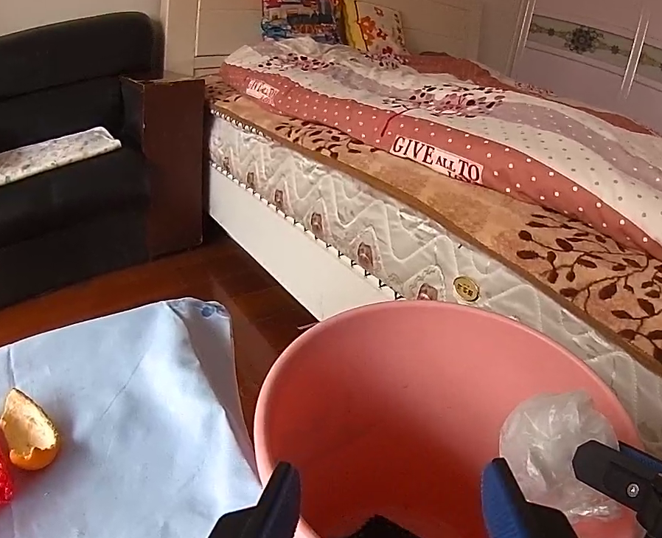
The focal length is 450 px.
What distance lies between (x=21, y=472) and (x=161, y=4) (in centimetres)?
187.4

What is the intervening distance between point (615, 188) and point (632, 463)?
1.597ft

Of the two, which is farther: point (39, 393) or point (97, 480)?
point (39, 393)

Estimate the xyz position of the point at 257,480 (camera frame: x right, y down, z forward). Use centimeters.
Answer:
(-3.9, 10.3, 20.7)

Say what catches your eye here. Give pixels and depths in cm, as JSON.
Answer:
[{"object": "round pink plastic basin", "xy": [323, 373], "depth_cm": 28.5}, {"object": "blue-clothed bench", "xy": [139, 416], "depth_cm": 24.8}]

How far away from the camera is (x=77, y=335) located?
0.296 metres

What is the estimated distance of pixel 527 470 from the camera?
17.2 cm

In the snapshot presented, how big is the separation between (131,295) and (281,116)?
2.060 ft

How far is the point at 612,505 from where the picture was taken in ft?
0.502

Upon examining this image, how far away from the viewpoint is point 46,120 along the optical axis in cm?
129.6

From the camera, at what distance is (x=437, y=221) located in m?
0.641

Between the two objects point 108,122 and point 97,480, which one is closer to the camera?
point 97,480

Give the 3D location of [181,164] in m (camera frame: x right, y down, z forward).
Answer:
(-0.438, -0.317, 1.264)

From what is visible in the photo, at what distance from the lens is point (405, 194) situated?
26.83 inches

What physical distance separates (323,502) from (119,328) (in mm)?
209

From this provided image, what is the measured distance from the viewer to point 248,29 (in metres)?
1.680

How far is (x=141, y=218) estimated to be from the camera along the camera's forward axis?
125.6 centimetres

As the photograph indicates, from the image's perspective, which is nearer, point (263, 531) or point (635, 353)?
point (263, 531)
